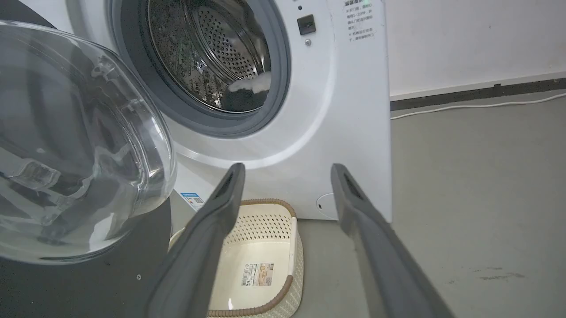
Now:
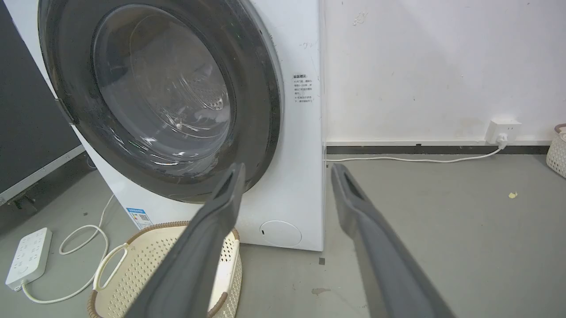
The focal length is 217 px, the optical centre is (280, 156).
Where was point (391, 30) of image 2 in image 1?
out of view
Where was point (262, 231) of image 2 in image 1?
[319, 205]
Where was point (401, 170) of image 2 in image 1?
[477, 119]
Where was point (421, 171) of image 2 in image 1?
[504, 117]
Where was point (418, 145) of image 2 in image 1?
[497, 85]
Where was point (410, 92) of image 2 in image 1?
[483, 17]
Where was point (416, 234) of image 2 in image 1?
[508, 195]
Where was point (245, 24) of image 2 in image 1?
out of view
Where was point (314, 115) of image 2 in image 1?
[377, 55]
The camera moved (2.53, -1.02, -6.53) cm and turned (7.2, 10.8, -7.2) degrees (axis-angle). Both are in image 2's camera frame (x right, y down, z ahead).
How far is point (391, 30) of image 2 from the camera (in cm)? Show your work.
In image 1: out of view, so can't triangulate
Estimated depth: about 73.3 cm
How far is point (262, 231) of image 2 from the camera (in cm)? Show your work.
In image 1: (319, 205)
Lens distortion: small
With the camera's turn undone = (319, 205) rotated by (-7.2, -10.8, 7.2) degrees = (270, 236)
Disparity in x = 270 - 262 = 8 px, too small to triangulate
Estimated depth: about 58.8 cm
